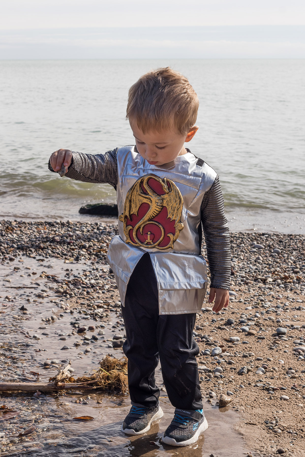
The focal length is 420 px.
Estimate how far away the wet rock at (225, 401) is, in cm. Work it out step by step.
Opposite edges: (223, 393), (223, 407)
True size: about 9.7 cm
Size in pixels = 407 - 393 = 14 px
Depth = focal length * true size / size in pixels = 420 * 9.7 / 14 = 291.0 cm
